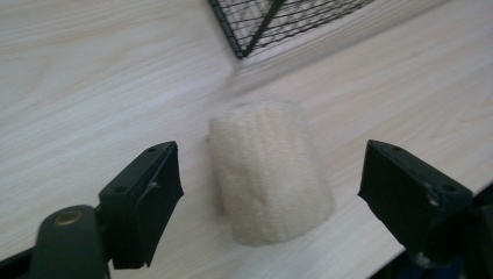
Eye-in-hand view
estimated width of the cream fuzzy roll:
57 millimetres
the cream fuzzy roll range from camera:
132 millimetres
